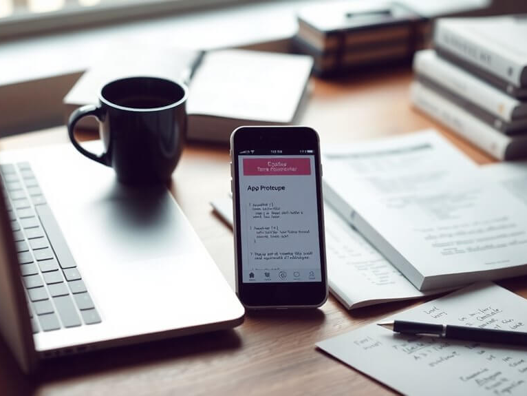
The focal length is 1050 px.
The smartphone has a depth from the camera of 79.9 cm.
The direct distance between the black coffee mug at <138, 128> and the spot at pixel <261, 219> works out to 14.5 cm.
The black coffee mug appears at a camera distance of 86.7 cm.
